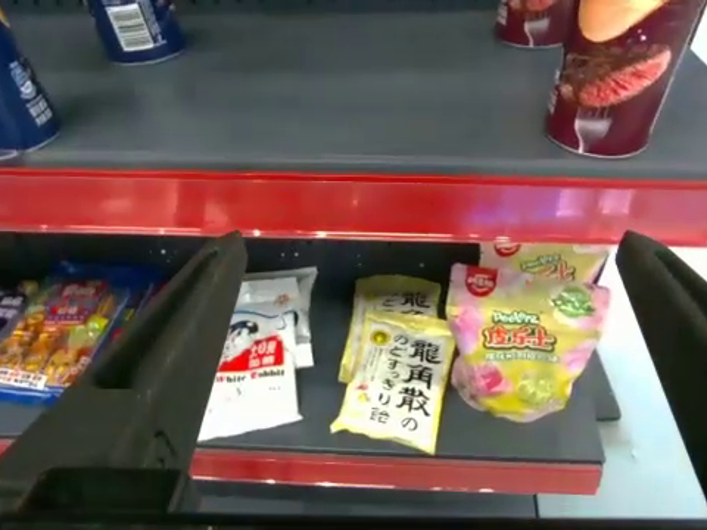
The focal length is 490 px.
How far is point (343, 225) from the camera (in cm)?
28.8
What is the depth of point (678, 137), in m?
0.301
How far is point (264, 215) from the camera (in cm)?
28.8
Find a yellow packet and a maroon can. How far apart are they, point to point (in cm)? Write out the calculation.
Yellow packet: at (391, 410), depth: about 60.9 cm
Maroon can: at (631, 36), depth: about 23.5 cm
Difference across the image: about 31.5 cm
Depth difference = 60.9 - 23.5 = 37.4 cm
Straight-line distance = sqrt(difference across the image^2 + depth difference^2) = sqrt(31.5^2 + 37.4^2) = 48.9 cm
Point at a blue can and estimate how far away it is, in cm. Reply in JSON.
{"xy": [136, 22], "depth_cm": 38.7}
